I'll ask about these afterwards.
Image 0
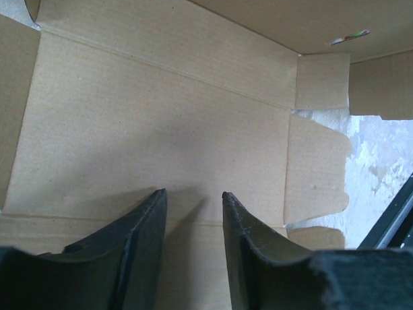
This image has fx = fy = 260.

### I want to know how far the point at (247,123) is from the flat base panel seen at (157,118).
Around 65 mm

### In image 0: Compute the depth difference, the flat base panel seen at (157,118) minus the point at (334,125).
Around -80 mm

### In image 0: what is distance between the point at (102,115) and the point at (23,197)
Around 54 mm

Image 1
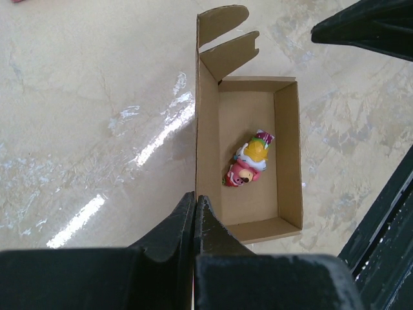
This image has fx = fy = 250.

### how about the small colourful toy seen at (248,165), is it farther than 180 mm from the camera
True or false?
True

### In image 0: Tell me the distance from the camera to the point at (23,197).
Around 122 mm

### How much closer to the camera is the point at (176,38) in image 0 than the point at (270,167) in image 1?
170 mm

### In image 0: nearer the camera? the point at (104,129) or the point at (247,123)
The point at (104,129)

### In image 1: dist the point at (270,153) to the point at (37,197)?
Around 282 mm

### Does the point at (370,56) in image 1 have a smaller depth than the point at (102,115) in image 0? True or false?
False

